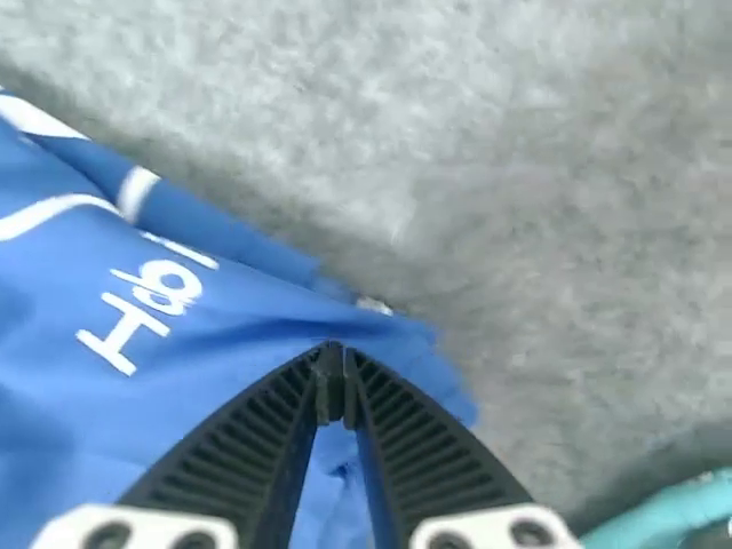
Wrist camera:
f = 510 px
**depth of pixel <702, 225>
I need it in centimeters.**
15.7 centimeters

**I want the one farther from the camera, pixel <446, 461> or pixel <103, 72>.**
Pixel <103, 72>

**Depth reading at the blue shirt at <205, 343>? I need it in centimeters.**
14.4 centimeters

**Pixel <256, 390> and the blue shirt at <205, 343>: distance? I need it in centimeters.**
4.3 centimeters

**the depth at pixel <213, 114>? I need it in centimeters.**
14.4 centimeters

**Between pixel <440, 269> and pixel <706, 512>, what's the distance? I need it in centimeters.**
11.1 centimeters

